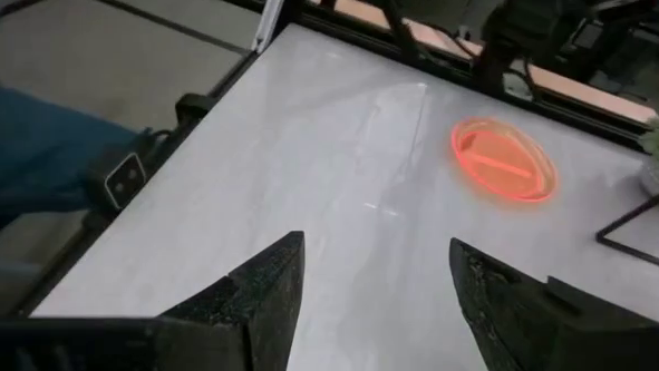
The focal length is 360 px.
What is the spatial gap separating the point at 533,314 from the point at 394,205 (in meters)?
0.344

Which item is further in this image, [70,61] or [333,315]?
[70,61]

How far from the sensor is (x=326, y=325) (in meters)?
0.307

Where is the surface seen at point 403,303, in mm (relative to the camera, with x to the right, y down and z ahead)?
(69, 110, 335)

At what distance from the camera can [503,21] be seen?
507 millimetres

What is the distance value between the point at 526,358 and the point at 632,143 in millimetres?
698

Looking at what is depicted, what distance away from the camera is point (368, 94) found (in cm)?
52.9

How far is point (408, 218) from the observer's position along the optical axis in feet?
1.307

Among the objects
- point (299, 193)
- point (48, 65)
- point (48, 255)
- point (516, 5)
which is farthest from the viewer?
point (48, 65)

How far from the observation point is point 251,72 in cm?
50.5

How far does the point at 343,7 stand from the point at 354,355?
61.2 centimetres

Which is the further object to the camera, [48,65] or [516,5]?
[48,65]

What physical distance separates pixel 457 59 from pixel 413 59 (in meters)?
0.087

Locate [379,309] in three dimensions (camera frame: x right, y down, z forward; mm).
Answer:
(46, 112, 326)

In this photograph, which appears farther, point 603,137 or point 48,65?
point 48,65

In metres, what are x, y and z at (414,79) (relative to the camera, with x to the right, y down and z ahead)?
(0.138, -0.173, 0.582)

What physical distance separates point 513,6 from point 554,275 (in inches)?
14.26

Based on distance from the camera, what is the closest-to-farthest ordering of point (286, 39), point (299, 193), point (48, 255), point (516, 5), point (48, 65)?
1. point (48, 255)
2. point (299, 193)
3. point (516, 5)
4. point (286, 39)
5. point (48, 65)

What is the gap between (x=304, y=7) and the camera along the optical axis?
0.633 meters

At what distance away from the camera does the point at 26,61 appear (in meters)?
1.423

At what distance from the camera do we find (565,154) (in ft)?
1.768

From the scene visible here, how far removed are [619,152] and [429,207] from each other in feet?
1.311

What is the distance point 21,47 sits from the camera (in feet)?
4.814
